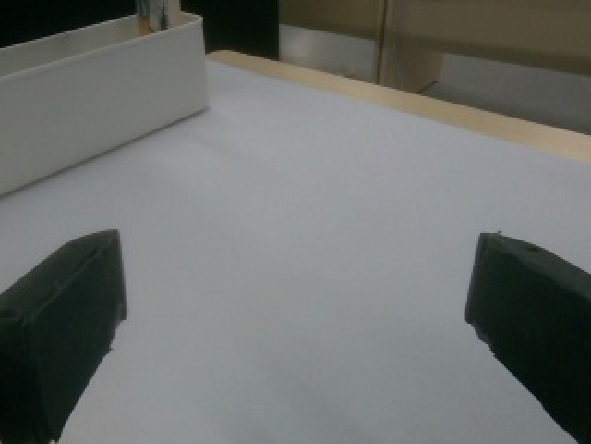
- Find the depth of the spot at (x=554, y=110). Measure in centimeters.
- Roughly 193.2 centimeters.
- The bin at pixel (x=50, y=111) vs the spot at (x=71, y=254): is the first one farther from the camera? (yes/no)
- Yes.
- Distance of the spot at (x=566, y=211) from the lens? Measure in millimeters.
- Roughly 296 millimeters.
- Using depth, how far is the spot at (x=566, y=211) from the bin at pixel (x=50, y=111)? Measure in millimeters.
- Roughly 407 millimeters.
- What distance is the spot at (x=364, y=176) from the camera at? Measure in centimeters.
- Roughly 33.8 centimeters.
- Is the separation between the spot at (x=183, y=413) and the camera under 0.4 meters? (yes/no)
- Yes.
